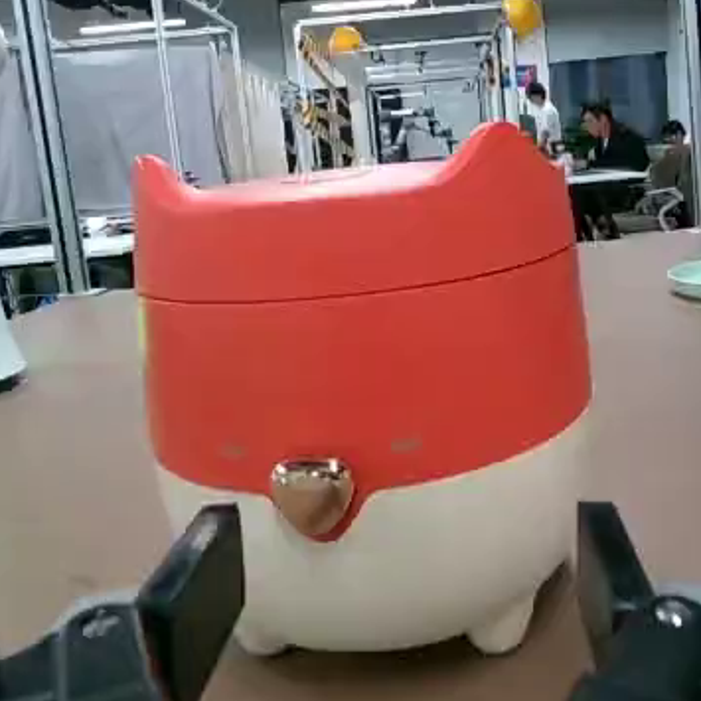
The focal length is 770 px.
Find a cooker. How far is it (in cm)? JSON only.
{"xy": [417, 389], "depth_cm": 23.9}
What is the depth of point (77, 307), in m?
1.260
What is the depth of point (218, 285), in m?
0.241
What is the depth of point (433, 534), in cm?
24.8
